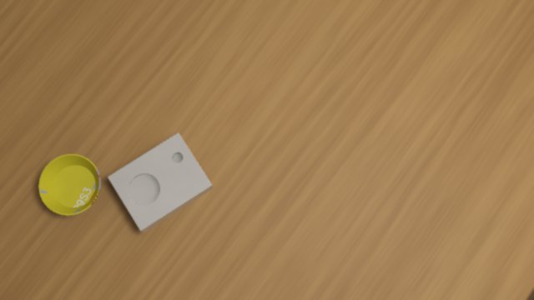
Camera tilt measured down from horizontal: 79°
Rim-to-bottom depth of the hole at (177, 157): 6 millimeters
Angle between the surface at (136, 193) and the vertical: 90°
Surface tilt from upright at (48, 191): 29°
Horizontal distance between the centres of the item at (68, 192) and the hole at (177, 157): 90 millimeters
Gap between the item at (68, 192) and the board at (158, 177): 6 millimeters
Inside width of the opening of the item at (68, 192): 48 millimeters
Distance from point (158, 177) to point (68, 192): 80 millimeters
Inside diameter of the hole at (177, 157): 9 millimeters
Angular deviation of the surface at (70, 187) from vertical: 90°
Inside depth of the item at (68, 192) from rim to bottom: 12 millimeters
